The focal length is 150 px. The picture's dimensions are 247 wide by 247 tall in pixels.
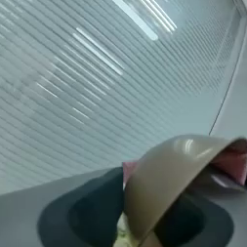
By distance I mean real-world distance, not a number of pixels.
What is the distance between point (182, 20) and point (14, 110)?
66.5 cm

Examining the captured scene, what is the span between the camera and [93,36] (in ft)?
1.205

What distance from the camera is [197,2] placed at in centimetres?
49.6

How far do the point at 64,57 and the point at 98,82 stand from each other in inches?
4.60

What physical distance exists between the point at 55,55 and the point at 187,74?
488mm

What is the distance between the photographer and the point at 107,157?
482mm

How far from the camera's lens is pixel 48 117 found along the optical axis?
1.239 ft

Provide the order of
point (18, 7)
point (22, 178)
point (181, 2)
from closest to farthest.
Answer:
1. point (18, 7)
2. point (22, 178)
3. point (181, 2)

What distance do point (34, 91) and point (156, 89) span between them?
1.259 feet

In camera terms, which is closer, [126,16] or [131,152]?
[126,16]

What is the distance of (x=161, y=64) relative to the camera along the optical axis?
1.597ft

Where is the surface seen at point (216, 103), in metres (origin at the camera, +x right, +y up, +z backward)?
(0.482, 0.089, -0.681)

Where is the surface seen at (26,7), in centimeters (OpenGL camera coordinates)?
(-25.8, 28.7, -27.1)

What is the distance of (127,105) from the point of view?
1.534ft

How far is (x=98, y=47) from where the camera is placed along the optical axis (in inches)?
15.02

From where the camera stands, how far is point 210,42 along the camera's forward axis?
1.901ft
